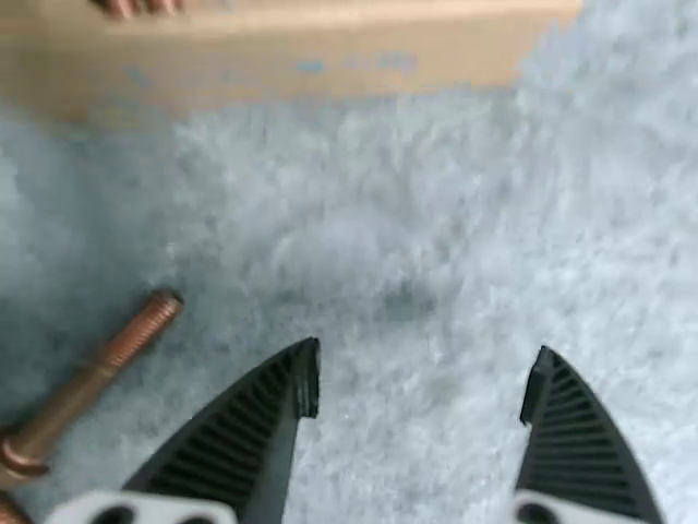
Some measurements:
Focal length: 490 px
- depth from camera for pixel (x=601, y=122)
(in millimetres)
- 150 millimeters.
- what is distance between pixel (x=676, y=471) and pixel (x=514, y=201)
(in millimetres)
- 96 millimeters.
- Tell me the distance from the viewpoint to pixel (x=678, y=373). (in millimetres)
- 149 millimeters.
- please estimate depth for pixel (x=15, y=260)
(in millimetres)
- 152 millimeters.
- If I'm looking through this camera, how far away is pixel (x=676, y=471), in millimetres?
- 150 millimeters.
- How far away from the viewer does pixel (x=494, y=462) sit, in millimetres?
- 152 millimeters.
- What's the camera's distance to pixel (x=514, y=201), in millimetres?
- 149 millimeters.
